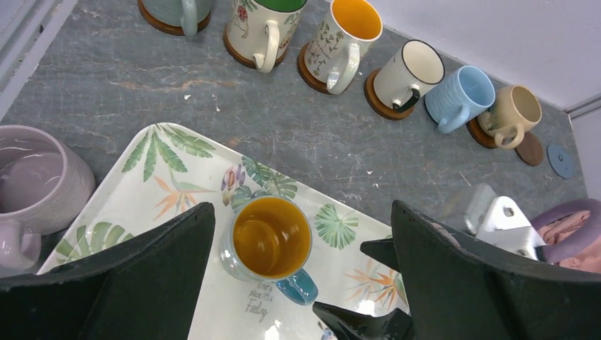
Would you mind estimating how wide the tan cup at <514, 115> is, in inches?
4.4 inches
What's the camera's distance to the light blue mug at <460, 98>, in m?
0.548 metres
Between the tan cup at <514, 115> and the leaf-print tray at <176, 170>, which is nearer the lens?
the leaf-print tray
